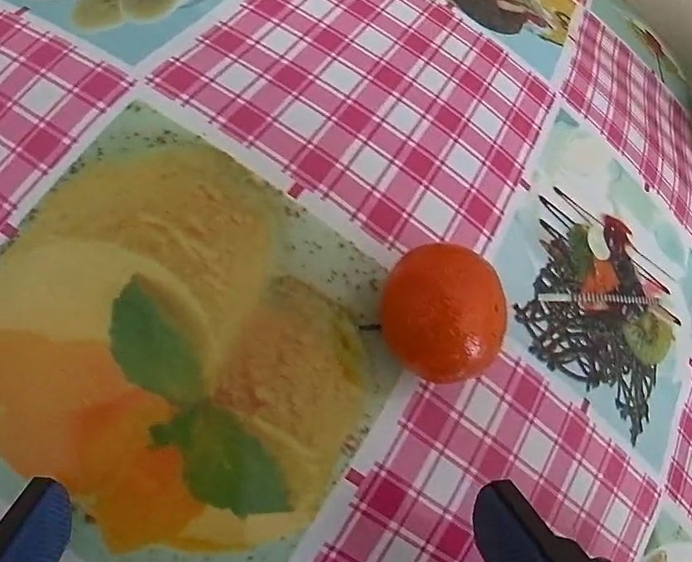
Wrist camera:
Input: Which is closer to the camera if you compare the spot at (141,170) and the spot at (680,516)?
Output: spot at (141,170)
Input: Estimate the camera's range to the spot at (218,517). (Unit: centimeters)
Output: 11.4
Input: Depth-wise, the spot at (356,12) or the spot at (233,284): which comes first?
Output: spot at (233,284)
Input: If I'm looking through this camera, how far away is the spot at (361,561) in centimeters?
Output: 12.3
